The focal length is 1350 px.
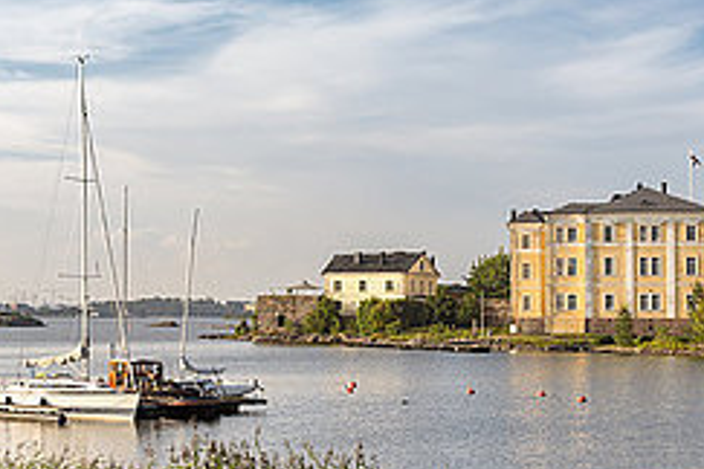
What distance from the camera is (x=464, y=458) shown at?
4164cm

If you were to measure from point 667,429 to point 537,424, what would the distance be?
5131mm

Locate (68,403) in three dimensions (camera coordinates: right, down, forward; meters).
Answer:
(-12.00, 7.19, 56.27)

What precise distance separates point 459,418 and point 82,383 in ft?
53.4

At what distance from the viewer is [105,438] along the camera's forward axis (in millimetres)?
48852

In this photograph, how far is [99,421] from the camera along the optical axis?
181ft

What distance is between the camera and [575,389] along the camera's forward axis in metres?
72.1

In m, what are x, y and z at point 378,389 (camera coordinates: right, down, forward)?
(1.37, 8.59, 75.16)

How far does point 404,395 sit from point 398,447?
25384 mm

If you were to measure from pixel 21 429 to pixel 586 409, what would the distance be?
79.3ft

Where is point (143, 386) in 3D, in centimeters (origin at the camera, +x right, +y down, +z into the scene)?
(-937, 684, 5998)

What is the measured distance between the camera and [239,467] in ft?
56.1

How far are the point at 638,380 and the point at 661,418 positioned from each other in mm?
21851

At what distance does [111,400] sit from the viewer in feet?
183

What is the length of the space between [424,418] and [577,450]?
1316 centimetres

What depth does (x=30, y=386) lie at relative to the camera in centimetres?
5777

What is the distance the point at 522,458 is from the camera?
41.8 meters

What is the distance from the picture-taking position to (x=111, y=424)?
5450cm
